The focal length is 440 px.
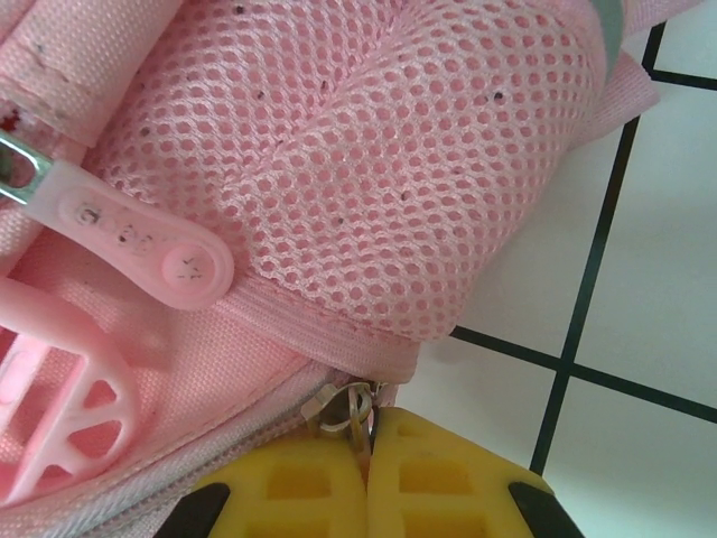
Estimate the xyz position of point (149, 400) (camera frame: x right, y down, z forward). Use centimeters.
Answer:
(-3.3, 2.0, 7.0)

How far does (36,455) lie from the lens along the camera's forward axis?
0.198 ft

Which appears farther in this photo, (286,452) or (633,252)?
(633,252)

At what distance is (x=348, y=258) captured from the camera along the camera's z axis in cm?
7.1

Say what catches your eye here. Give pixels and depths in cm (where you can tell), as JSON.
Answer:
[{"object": "mesh pocket", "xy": [392, 168]}, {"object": "pink rubber tag", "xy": [146, 241], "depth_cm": 6.1}]

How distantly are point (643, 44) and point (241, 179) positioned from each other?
15.1 centimetres

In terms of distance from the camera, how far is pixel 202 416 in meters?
0.07

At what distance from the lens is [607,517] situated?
12.3 centimetres

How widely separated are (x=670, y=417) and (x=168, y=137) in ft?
0.48

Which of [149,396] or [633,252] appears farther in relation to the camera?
[633,252]

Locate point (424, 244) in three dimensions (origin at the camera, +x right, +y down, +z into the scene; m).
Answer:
(0.011, -0.005, 0.071)

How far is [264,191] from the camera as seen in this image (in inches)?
2.70

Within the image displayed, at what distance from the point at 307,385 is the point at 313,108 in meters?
0.04

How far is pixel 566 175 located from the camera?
143 mm

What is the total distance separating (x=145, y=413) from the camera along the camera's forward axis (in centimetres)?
7.0

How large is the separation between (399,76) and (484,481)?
6.2 centimetres

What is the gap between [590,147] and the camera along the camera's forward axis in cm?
14.4
